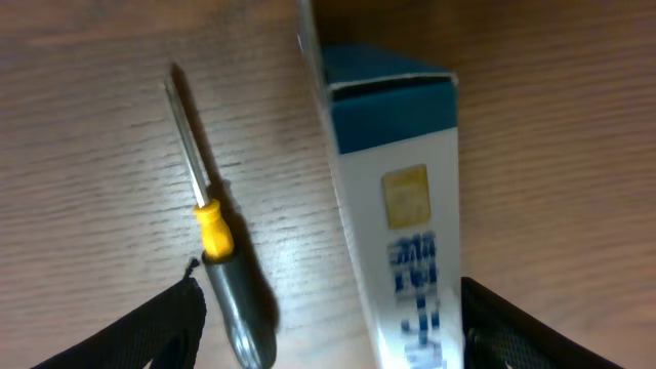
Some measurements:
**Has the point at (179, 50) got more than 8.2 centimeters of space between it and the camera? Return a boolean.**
true

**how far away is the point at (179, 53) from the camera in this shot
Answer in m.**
about 0.118 meters

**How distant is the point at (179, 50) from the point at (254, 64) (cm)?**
about 2.7 centimeters

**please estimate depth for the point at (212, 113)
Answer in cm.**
about 12.8 centimeters

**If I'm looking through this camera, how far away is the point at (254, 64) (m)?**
about 0.121 meters

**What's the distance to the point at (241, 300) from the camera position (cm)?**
about 15.1 centimeters

